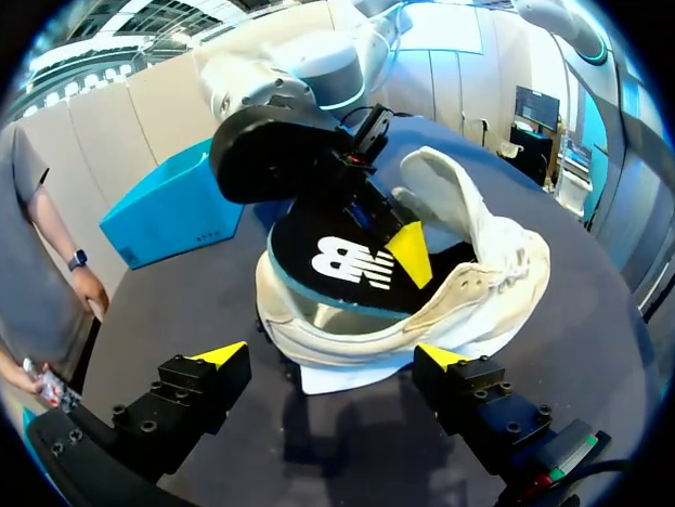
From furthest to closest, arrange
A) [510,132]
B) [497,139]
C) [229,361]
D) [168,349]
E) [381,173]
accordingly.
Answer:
[510,132]
[497,139]
[381,173]
[168,349]
[229,361]

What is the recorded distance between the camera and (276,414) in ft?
0.519

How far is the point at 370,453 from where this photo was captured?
125mm

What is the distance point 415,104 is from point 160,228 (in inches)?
86.35

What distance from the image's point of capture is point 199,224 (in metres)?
0.334

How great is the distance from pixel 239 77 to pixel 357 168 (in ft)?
0.520

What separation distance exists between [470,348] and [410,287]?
0.284ft

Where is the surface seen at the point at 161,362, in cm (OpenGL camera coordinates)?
(-22.2, -13.6, -20.2)

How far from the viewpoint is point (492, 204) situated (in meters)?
0.318

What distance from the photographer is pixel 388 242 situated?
13.7 cm

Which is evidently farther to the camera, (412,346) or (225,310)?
(225,310)

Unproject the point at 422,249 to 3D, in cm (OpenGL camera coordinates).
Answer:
(5.2, 0.3, -13.4)

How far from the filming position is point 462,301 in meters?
0.114

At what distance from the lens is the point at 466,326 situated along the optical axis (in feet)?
0.439

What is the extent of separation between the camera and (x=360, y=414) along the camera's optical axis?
0.152m

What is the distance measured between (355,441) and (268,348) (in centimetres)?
12.4

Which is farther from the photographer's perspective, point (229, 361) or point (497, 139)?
point (497, 139)

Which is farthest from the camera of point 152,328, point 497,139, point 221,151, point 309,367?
point 497,139

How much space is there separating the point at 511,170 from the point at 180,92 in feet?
8.959

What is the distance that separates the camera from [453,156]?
472 mm

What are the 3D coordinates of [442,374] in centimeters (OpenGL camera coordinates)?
(4.2, -4.7, -7.4)

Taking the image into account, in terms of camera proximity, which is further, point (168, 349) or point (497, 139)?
point (497, 139)

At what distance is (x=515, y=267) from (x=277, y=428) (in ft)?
0.753
